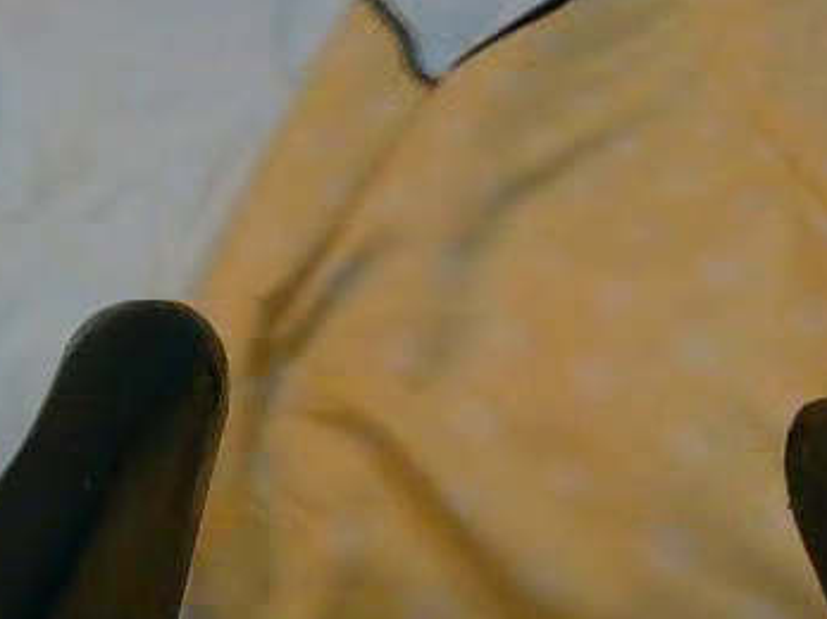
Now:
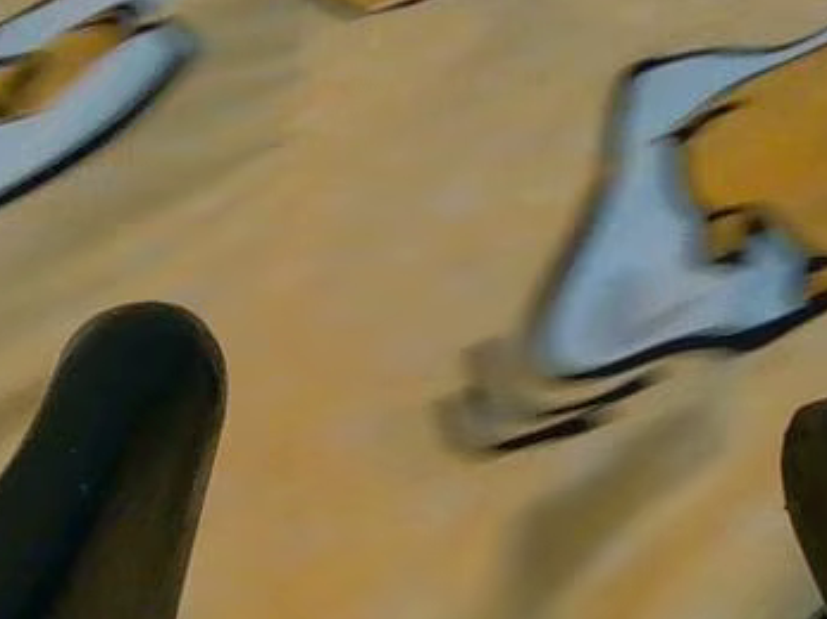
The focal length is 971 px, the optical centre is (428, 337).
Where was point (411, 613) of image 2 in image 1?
out of view
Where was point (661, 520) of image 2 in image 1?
out of view
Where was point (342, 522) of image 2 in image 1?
out of view
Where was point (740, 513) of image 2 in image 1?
out of view
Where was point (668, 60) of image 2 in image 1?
out of view
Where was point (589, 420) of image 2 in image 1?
out of view
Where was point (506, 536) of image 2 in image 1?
out of view
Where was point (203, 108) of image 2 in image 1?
out of view
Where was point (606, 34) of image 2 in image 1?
out of view
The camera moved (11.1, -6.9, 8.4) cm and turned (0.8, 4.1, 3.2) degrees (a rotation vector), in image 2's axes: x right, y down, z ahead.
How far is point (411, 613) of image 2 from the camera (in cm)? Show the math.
In image 1: out of view, so can't triangulate
Estimated depth: about 17.4 cm
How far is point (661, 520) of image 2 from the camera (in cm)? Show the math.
In image 1: out of view, so can't triangulate
Estimated depth: about 19.4 cm
